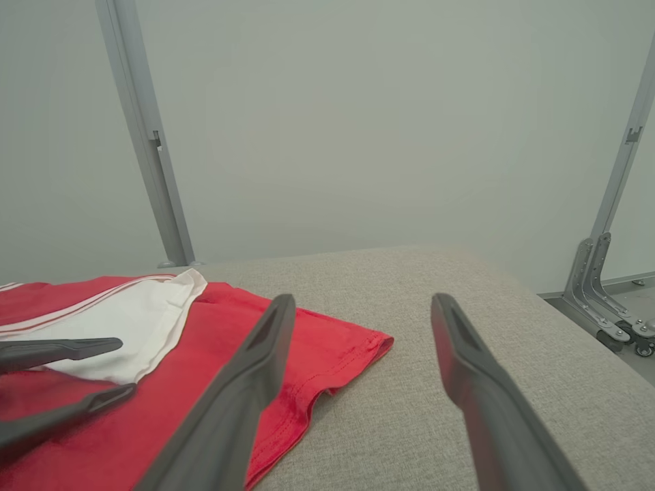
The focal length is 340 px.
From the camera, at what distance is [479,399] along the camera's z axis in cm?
6.5

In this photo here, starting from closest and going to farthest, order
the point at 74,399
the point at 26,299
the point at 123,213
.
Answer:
the point at 74,399 → the point at 26,299 → the point at 123,213

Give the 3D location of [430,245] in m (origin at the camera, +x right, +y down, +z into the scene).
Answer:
(0.155, 0.001, 0.497)

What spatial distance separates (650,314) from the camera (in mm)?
843

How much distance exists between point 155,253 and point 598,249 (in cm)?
107.9

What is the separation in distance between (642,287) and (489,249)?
0.63 m

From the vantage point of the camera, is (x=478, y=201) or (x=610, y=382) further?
(x=478, y=201)

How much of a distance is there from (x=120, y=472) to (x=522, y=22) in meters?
0.84

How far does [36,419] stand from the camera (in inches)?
7.66

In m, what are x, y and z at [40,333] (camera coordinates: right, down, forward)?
(-0.235, 0.073, 0.284)

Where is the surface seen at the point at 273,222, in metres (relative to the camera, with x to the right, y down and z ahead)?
(-0.112, -0.046, 0.729)

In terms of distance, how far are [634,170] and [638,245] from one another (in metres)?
0.25

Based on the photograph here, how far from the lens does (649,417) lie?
20.6cm

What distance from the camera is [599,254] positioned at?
0.83m

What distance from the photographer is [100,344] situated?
0.24m

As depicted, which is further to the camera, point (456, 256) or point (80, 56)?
point (80, 56)

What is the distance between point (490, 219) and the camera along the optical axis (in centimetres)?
77.1

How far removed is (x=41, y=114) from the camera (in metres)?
0.62

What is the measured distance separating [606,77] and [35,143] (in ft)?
3.63

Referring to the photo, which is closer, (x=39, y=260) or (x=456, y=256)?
(x=456, y=256)

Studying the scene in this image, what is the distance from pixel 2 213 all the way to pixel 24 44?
0.31 m

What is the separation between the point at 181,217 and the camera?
27.83 inches

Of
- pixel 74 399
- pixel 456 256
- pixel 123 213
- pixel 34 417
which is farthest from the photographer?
pixel 123 213
